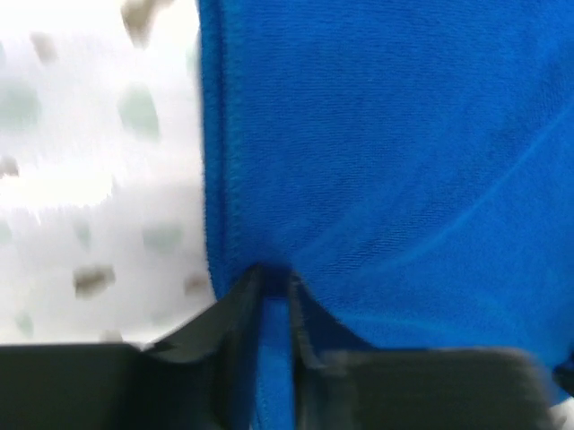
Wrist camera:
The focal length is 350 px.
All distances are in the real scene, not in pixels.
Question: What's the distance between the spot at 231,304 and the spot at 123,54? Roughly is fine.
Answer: 85 millimeters.

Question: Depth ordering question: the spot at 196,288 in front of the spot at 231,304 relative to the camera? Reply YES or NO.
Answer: NO.

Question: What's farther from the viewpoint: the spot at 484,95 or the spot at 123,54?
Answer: The spot at 484,95.

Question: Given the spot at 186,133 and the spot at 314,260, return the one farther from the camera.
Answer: The spot at 314,260.

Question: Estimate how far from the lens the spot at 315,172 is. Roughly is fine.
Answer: 142 millimeters.

